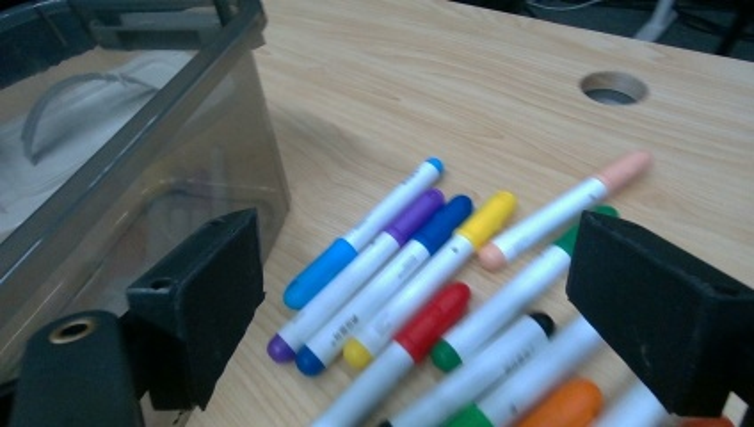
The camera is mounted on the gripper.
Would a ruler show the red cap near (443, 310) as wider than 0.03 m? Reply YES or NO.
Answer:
NO
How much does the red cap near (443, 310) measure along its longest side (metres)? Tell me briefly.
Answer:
The overall length of the red cap near (443, 310) works out to 0.045 m.
